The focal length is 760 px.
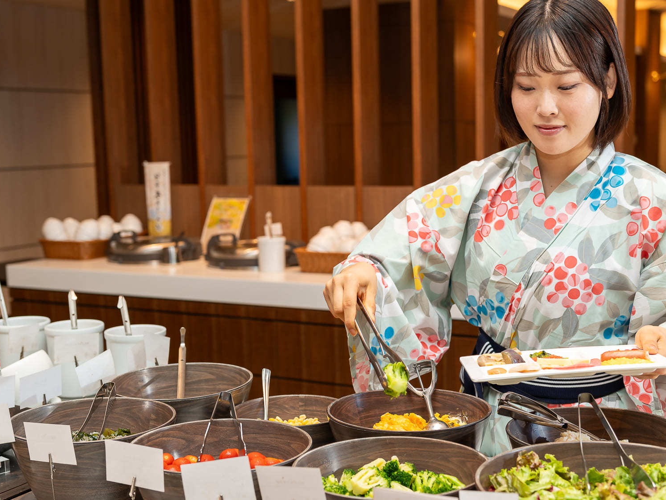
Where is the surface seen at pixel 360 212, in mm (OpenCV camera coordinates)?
(126, -173, 3475)

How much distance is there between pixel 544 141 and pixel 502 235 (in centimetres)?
18

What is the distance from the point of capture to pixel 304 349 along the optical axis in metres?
3.02

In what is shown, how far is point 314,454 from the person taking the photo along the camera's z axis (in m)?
1.00

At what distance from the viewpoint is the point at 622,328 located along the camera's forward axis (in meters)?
1.25

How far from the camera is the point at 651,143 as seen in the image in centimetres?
872

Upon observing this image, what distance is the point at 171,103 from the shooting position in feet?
13.5

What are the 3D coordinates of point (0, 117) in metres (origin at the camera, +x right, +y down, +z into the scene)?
(-2.69, -1.07, 6.17)

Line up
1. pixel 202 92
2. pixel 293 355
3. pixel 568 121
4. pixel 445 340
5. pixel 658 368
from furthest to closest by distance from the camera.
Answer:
1. pixel 202 92
2. pixel 293 355
3. pixel 445 340
4. pixel 568 121
5. pixel 658 368

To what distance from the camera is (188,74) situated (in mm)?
4628

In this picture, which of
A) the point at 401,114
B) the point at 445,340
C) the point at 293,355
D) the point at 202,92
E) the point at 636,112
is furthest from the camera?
the point at 636,112

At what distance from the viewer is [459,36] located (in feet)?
18.5

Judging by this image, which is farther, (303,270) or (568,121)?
(303,270)

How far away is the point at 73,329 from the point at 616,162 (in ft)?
4.01

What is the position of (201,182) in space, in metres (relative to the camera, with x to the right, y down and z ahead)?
(-0.68, -0.35, 3.92)

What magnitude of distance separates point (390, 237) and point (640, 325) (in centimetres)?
46

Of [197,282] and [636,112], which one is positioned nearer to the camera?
[197,282]

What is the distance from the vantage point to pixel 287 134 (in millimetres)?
9081

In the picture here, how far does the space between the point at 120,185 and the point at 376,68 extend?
1.63 meters

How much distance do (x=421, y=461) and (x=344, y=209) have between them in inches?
101

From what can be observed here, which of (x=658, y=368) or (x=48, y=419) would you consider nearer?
(x=658, y=368)

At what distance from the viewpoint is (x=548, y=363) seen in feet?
3.48

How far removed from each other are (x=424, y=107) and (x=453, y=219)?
2.02 meters
